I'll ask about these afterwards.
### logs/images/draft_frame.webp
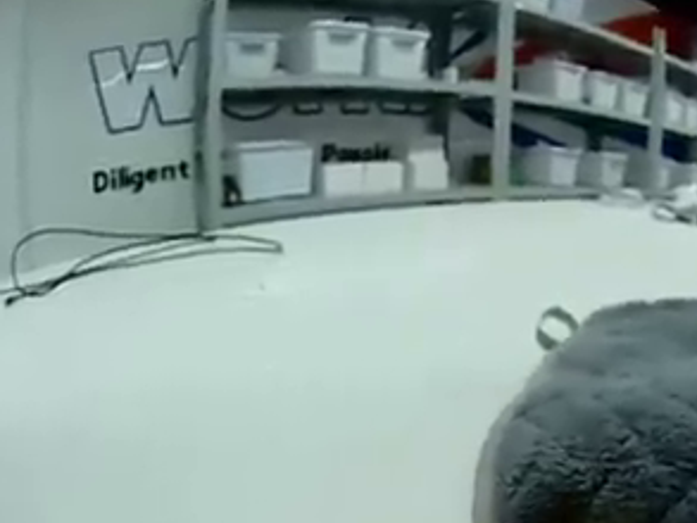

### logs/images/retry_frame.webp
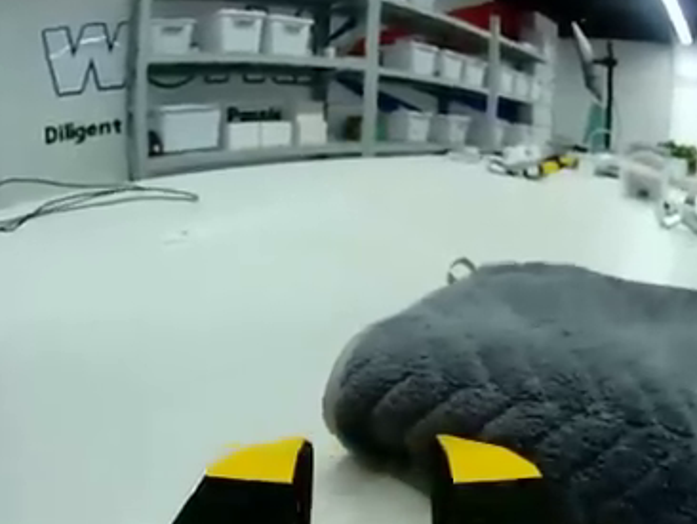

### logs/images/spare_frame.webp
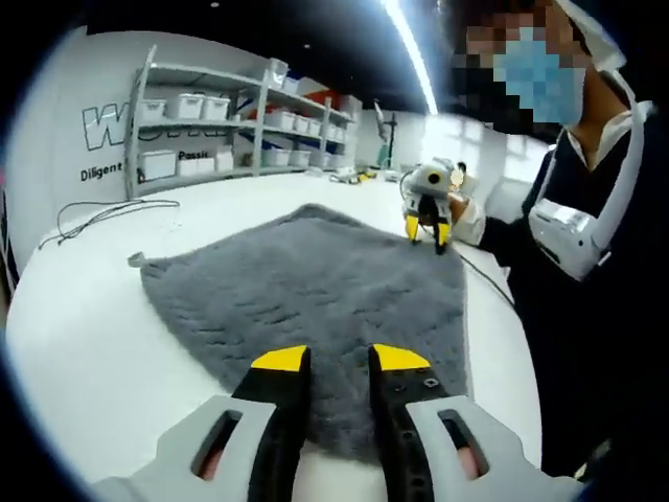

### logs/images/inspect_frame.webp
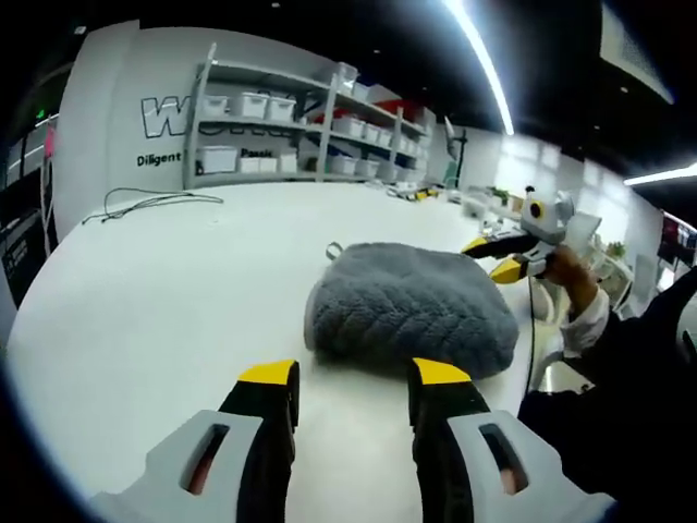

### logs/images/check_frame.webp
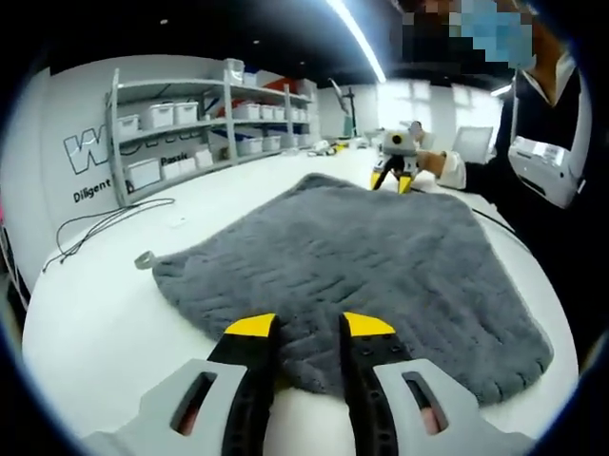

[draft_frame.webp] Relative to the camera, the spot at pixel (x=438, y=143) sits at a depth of 301 centimetres.
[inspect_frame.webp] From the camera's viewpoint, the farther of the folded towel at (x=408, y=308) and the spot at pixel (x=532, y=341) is the spot at pixel (x=532, y=341).
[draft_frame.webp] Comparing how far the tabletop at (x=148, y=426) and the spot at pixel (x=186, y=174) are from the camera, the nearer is the tabletop at (x=148, y=426).
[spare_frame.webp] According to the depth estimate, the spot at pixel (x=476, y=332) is 19 centimetres from the camera.
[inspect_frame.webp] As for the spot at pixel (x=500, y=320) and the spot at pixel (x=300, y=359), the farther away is the spot at pixel (x=300, y=359).
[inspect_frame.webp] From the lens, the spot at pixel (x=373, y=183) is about 152 centimetres away.
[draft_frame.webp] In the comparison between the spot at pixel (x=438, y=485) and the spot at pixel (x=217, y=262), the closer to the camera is the spot at pixel (x=438, y=485).
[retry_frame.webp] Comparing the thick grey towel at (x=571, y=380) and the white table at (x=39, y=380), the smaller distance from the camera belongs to the thick grey towel.
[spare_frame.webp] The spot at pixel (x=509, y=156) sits 424 centimetres from the camera.
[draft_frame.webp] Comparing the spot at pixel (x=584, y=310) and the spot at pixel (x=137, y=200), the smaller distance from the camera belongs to the spot at pixel (x=584, y=310).
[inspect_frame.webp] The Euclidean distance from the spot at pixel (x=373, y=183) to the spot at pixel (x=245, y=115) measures 141 centimetres.
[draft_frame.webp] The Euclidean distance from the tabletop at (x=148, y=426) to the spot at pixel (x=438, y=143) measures 294 centimetres.
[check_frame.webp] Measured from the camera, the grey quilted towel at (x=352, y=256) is 18 centimetres away.
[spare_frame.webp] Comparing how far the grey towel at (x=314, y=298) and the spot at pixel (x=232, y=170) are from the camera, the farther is the spot at pixel (x=232, y=170).
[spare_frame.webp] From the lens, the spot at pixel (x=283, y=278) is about 23 centimetres away.
